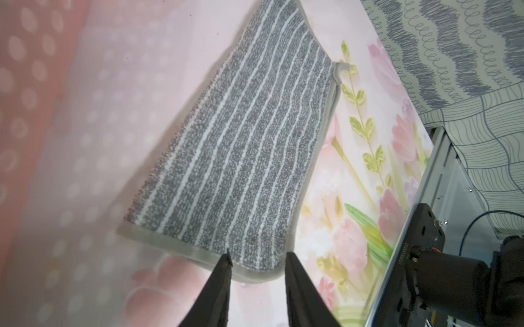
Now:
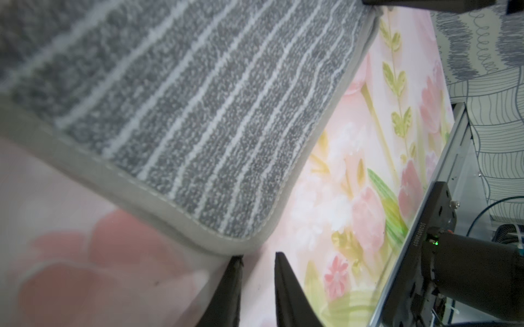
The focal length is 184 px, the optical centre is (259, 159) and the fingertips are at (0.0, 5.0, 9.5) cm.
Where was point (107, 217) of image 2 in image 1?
[166, 259]
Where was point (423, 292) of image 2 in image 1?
[411, 306]
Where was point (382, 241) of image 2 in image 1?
[366, 262]
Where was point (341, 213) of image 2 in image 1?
[324, 242]
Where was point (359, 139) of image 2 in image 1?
[334, 181]
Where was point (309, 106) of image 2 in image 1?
[295, 173]
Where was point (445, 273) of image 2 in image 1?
[425, 288]
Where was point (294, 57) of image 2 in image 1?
[281, 143]
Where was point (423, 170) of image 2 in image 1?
[403, 196]
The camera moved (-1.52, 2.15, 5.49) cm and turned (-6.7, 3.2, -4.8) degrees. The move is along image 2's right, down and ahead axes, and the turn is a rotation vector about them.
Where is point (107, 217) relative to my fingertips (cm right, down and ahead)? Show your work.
Same point in image 1: (166, 259)
Lens distortion: small
Without the rotation = (166, 259) rotated by (6.7, -3.2, 4.8) degrees = (151, 227)
Disparity in x = 151 - 107 = 44 px
Pixels from centre = 151 - 259 = -108 px
Depth = (focal length * move right - pixels from centre * move ahead) / disparity = (184 * (-1.52) - (-108) * 5.49) / 44 = (-279.68 - (-592.92)) / 44 = 313.24 / 44 = 7.1 cm
Right of the camera = (x - centre x) * depth / focal length = (107 - 259) * 7.1 / 184 = -5.9 cm
Down from the camera = (y - centre y) * depth / focal length = (217 - 159) * 7.1 / 184 = 2.2 cm
Offset = (right, down, depth) - fingertips = (-5.9, 2.2, 7.1) - (0.0, 5.0, 9.5) = (-5.9, -2.8, -2.4) cm
Between the fingers? no
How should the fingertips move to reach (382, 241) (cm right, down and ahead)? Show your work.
Same point in image 1: (366, 262)
Lens distortion: small
Without the rotation = (366, 262) rotated by (6.7, -3.2, 4.8) degrees = (340, 240)
Disparity in x = 340 - 382 = -42 px
Pixels from centre = 340 - 259 = 81 px
Depth = (focal length * move right - pixels from centre * move ahead) / disparity = (184 * (-1.52) - 81 * 5.49) / (-42) = (-279.68 - 444.69) / (-42) = -724.37 / (-42) = 17.2 cm
Right of the camera ~ 11.6 cm
Down from the camera ~ 7.2 cm
Offset = (right, down, depth) - fingertips = (11.6, 7.2, 17.2) - (0.0, 5.0, 9.5) = (11.6, 2.2, 7.7) cm
Between the fingers? no
